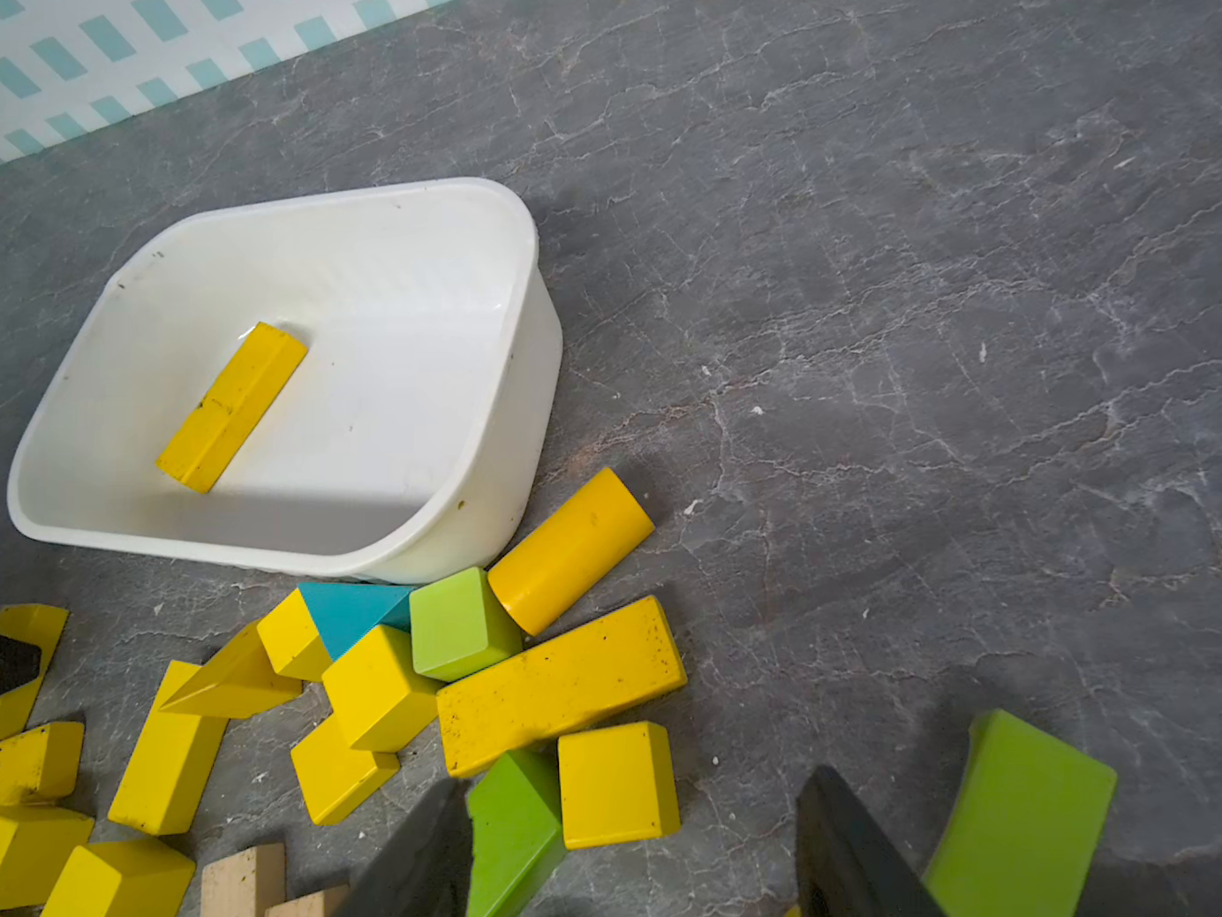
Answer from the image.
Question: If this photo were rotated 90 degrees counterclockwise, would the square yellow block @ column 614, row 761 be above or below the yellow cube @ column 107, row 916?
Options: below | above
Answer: above

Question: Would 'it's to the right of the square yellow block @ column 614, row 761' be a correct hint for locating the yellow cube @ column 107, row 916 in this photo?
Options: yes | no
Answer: no

